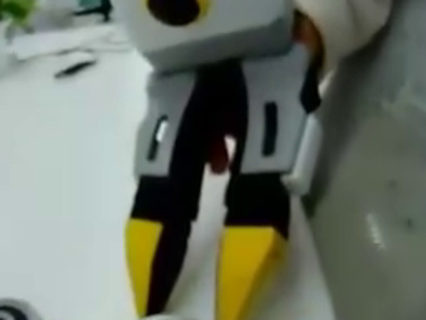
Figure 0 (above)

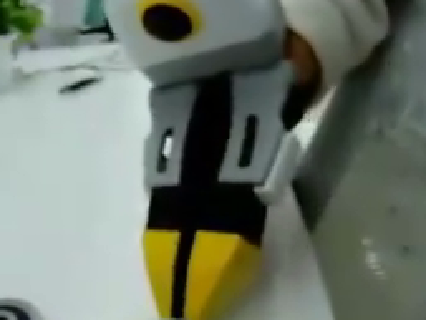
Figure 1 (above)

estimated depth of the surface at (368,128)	25 cm
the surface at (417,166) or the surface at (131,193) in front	the surface at (417,166)
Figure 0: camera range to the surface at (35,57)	88 cm
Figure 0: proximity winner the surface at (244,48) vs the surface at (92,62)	the surface at (244,48)
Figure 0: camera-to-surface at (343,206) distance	24 cm
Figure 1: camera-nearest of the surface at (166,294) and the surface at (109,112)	the surface at (166,294)
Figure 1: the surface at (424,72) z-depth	21 cm
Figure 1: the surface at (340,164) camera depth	27 cm
